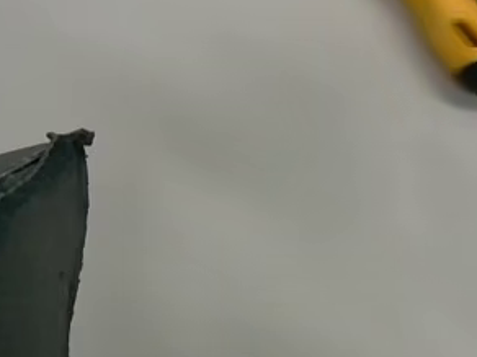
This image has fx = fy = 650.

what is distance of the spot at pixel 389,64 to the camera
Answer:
0.178 m
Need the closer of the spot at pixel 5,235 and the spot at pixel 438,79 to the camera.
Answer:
the spot at pixel 5,235
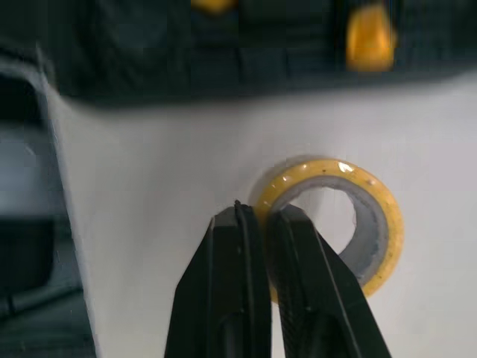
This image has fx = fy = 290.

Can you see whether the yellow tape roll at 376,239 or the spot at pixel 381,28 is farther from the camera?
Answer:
the spot at pixel 381,28
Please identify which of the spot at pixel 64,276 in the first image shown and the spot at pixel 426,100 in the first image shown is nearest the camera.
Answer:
the spot at pixel 64,276 in the first image shown
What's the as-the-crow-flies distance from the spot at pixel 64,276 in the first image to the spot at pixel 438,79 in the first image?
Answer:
0.126 m
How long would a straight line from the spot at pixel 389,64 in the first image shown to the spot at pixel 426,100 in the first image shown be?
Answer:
0.015 m
